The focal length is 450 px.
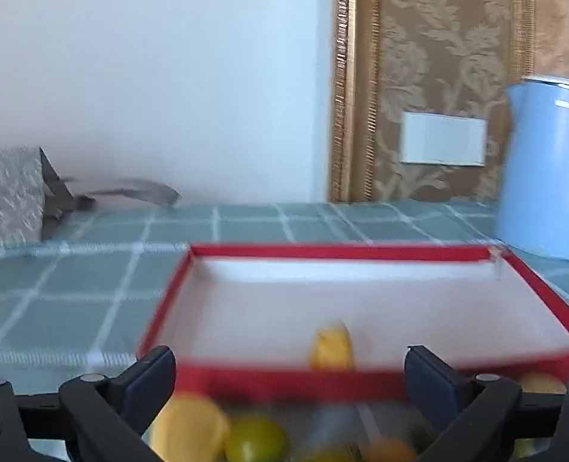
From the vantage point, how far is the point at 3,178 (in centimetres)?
46.5

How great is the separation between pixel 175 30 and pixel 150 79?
98mm

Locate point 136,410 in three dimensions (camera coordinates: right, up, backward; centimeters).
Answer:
(-3.8, -4.5, -10.4)

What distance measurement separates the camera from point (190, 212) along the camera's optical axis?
24.95 inches

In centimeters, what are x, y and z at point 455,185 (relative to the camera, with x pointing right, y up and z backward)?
(32.3, 8.8, -80.4)

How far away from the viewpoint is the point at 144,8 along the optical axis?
0.696 metres

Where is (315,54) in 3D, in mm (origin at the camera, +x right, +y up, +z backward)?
(55, 321, -769)

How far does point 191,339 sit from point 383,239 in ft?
0.991

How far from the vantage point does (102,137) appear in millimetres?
754

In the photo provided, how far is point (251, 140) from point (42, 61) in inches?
16.62

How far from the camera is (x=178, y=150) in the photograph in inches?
30.93

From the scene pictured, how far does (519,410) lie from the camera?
0.083 m

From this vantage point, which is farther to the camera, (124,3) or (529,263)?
(124,3)

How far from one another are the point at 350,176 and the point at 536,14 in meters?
0.575

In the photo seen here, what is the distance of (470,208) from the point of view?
694mm

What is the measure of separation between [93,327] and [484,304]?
343 millimetres

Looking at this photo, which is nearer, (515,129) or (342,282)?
(342,282)

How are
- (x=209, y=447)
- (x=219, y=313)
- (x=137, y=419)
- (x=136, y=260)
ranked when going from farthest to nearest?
(x=136, y=260), (x=219, y=313), (x=209, y=447), (x=137, y=419)

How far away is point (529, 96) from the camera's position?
1.658 feet

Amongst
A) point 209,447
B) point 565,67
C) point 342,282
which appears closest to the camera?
point 209,447

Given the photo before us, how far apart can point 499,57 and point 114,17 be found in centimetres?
71.3

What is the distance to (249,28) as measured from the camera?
2.419 ft

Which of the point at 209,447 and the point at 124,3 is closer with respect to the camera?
the point at 209,447
